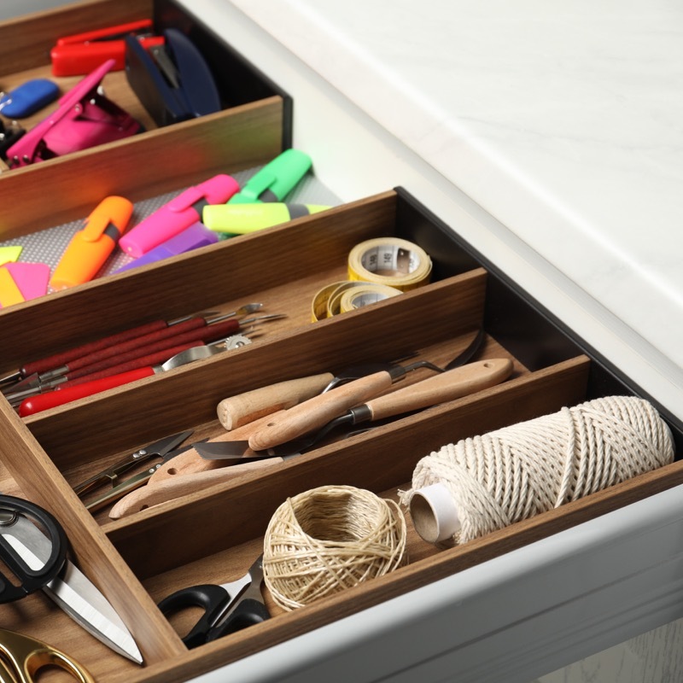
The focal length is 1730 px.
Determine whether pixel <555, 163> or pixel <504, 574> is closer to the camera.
pixel <504, 574>
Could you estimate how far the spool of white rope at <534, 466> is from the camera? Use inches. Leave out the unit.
35.0
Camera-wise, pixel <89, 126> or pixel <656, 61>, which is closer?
pixel <656, 61>
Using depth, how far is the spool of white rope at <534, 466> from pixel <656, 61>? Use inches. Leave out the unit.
11.3
